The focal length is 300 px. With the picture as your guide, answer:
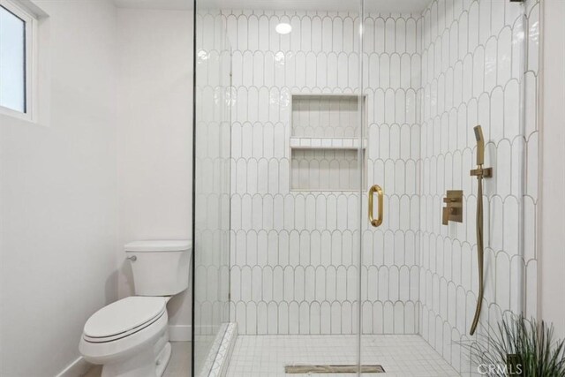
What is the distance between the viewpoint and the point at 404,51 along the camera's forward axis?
138cm

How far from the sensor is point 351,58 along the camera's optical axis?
149 cm

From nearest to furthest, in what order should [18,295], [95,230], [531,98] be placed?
[531,98] → [18,295] → [95,230]

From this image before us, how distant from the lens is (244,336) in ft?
5.18

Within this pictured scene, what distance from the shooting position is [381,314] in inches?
56.6

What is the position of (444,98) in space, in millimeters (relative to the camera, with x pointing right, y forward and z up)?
(707, 1301, 393)

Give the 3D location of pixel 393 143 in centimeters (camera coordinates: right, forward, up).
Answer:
(52, 139, 21)

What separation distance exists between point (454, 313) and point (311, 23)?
153cm

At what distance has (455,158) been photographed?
1.28 metres

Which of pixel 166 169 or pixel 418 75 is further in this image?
pixel 166 169

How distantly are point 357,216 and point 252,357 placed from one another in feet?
2.91

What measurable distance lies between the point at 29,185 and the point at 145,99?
1.01 meters

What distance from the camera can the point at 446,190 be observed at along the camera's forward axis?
4.29ft

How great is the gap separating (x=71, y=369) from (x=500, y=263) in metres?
2.29

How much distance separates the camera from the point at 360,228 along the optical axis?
4.84 ft

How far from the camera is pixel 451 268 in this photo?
130 cm

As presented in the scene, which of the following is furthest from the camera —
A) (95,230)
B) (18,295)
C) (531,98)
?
(95,230)

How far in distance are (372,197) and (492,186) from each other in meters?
0.48

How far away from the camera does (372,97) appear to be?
1430mm

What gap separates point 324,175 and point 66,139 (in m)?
1.49

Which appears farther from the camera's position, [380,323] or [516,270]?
[380,323]

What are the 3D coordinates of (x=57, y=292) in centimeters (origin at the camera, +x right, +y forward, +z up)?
(-123, 163, -57)

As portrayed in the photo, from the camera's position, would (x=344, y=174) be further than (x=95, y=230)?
No
